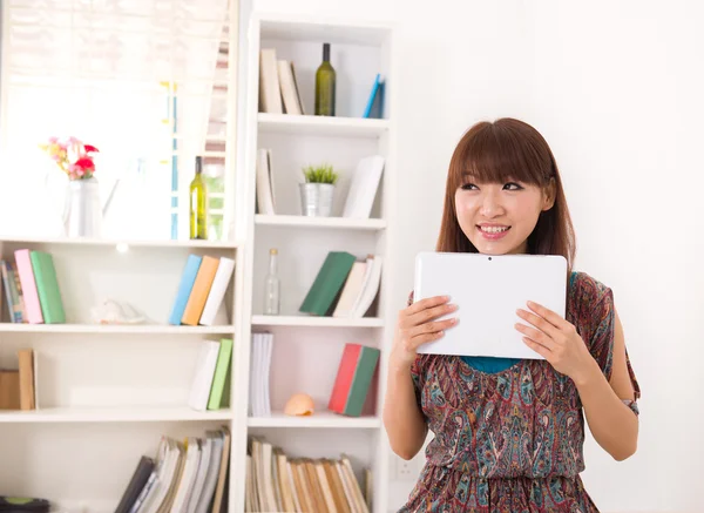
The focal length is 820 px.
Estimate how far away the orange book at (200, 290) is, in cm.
271.1
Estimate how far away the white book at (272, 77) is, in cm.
274.4
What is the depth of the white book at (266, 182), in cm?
272.3
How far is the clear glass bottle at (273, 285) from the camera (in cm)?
278.5
